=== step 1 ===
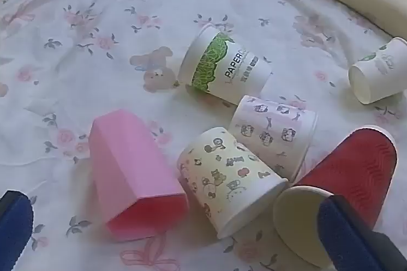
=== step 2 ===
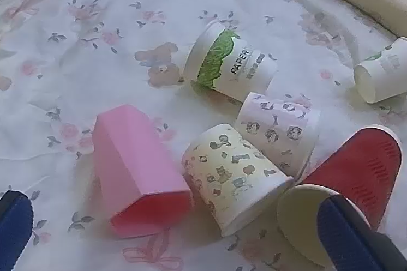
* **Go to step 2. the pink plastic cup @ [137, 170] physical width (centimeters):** 6.0
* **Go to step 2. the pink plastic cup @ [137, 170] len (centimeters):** 10.6
